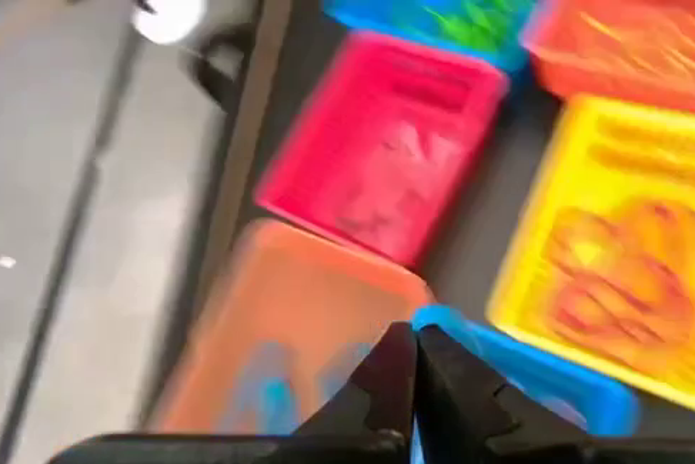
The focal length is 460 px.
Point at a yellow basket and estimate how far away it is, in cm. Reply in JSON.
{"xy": [637, 284], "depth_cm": 28.8}
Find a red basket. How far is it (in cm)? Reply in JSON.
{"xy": [361, 183], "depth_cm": 36.8}
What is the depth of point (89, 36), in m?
1.89
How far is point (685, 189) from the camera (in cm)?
29.6
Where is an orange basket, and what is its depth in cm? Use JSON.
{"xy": [307, 300], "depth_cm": 35.1}
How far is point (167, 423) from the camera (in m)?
0.29
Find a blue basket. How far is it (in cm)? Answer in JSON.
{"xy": [473, 27], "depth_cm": 35.3}
